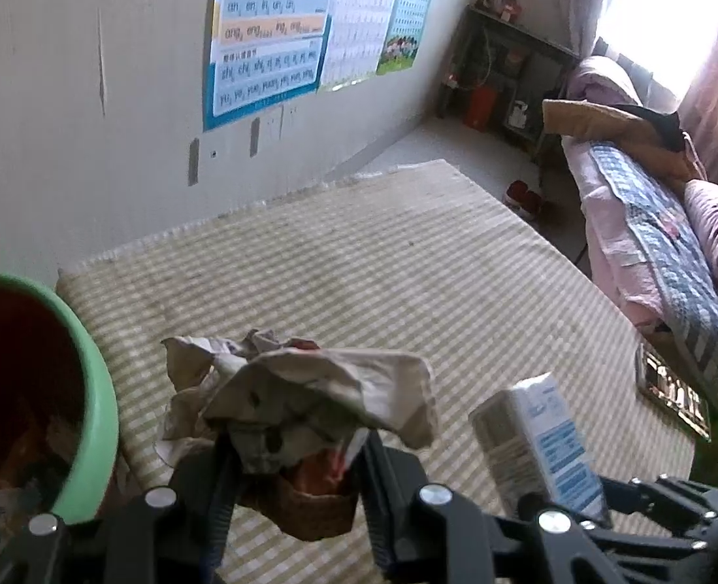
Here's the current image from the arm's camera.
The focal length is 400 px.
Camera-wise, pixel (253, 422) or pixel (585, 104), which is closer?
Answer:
pixel (253, 422)
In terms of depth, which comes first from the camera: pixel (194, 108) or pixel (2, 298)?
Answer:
pixel (2, 298)
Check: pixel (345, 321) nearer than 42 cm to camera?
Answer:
yep
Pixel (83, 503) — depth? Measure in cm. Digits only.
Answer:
14.8
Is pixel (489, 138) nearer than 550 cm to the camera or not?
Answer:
yep
